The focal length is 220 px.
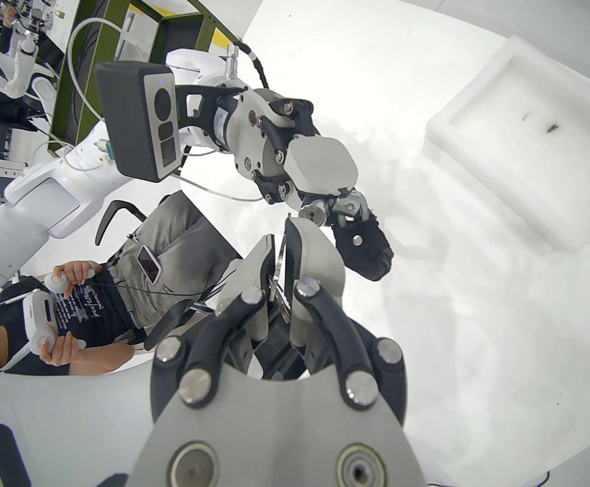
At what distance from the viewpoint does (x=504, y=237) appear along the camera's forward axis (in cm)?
29.8

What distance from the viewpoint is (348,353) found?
0.064 m

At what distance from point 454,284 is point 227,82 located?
41.7cm

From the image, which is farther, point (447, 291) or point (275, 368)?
point (275, 368)

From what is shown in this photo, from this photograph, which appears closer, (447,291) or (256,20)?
(447,291)

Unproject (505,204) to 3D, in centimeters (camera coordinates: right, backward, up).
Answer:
(32.7, -29.7, 4.5)

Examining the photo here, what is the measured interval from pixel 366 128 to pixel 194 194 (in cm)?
47.9

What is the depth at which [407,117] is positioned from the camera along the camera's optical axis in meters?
0.359

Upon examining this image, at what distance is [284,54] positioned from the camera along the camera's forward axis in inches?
18.52

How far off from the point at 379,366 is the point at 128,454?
0.346 metres

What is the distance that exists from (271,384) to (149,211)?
2090 millimetres

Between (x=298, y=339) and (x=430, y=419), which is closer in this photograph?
(x=298, y=339)

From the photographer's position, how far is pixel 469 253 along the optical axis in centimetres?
32.2

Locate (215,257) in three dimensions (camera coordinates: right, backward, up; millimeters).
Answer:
(-247, -787, -79)

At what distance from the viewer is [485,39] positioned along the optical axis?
0.294 metres

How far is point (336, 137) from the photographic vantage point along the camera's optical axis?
0.421 m

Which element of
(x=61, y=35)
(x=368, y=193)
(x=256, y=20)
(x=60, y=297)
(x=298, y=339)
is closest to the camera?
(x=298, y=339)

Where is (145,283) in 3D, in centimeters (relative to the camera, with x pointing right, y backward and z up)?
(-51.1, -80.2, -17.6)

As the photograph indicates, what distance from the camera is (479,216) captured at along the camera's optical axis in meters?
0.315

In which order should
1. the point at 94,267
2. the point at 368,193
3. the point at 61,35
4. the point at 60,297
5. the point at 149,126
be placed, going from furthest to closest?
the point at 61,35 > the point at 94,267 > the point at 60,297 > the point at 368,193 > the point at 149,126

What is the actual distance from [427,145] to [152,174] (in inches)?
15.64

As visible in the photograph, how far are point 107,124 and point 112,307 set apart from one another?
2.852 ft

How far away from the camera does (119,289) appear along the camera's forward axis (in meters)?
0.785
